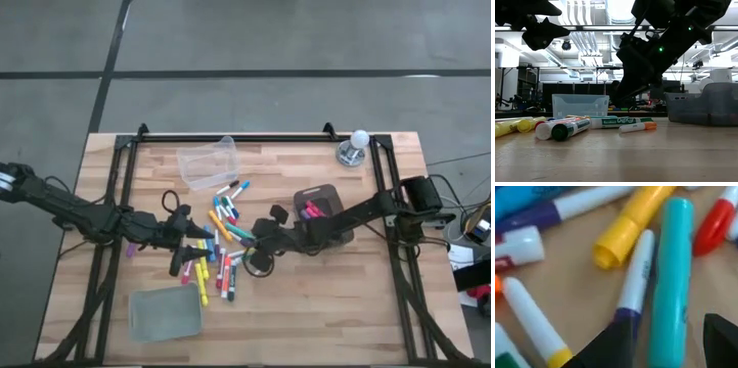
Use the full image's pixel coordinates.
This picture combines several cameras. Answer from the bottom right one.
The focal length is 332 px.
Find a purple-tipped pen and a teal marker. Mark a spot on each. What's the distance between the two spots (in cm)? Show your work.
Purple-tipped pen: at (635, 277), depth ≈ 16.9 cm
Teal marker: at (665, 314), depth ≈ 15.5 cm
Offset across the image ≈ 2.3 cm
Depth offset = 16.9 - 15.5 = 1.4 cm
Total distance = sqrt(offset across the image^2 + depth offset^2) = sqrt(2.3^2 + 1.4^2) = 2.7 cm
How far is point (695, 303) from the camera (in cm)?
17.3
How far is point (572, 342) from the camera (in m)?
0.161
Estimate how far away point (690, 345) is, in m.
0.163
